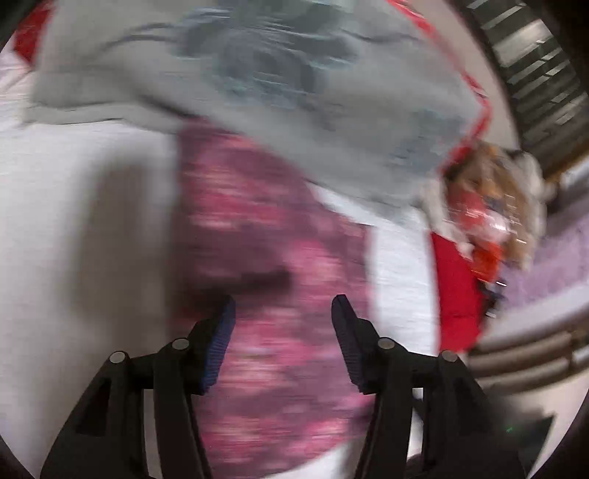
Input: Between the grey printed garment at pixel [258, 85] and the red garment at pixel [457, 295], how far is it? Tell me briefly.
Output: ~64.3 centimetres
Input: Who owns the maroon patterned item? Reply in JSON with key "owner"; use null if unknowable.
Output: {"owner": null}
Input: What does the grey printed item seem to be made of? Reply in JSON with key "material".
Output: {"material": "fabric"}
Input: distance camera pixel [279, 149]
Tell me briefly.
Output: 23.3 centimetres, roughly.
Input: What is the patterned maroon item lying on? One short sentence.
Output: It is lying on a white surface.
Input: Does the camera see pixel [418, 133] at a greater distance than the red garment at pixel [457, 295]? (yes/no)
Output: No.
